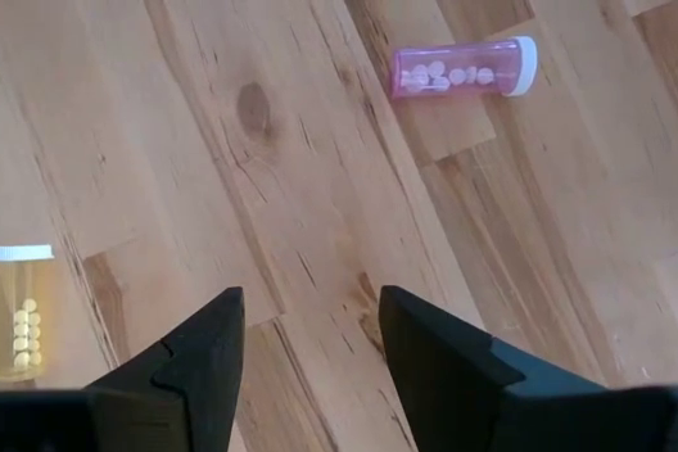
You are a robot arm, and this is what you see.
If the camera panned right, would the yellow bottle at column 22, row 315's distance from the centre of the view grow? Yes.
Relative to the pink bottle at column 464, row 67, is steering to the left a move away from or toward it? Away from.
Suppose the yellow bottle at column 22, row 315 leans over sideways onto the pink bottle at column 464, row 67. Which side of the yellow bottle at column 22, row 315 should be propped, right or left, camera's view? Right.
